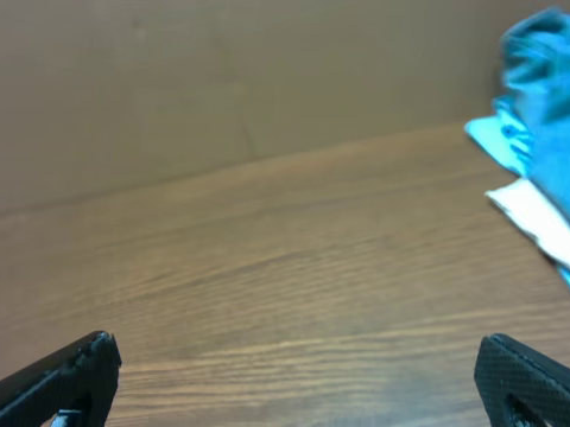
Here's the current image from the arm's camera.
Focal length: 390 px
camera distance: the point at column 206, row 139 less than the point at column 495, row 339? No
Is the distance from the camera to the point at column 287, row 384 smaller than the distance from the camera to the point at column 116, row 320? Yes
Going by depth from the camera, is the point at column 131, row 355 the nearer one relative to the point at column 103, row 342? No
